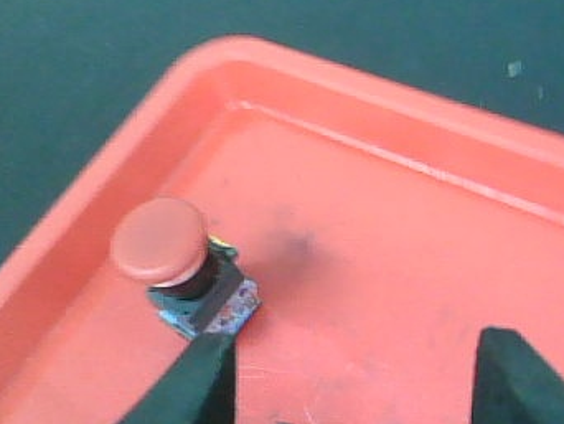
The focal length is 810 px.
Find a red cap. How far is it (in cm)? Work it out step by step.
Position in the image: (160, 246)
Opposite edges: (111, 241), (206, 241)
Apparent span = 206 - 111 = 95 px
Physical span ≈ 3.9 cm
Distance = focal length · physical span / apparent span = 810 · 3.9 / 95 = 33.3 cm
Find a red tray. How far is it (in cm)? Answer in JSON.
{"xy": [401, 218], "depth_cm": 39.5}
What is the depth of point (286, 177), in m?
0.42
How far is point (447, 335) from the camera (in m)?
0.36
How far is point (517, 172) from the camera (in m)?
0.38
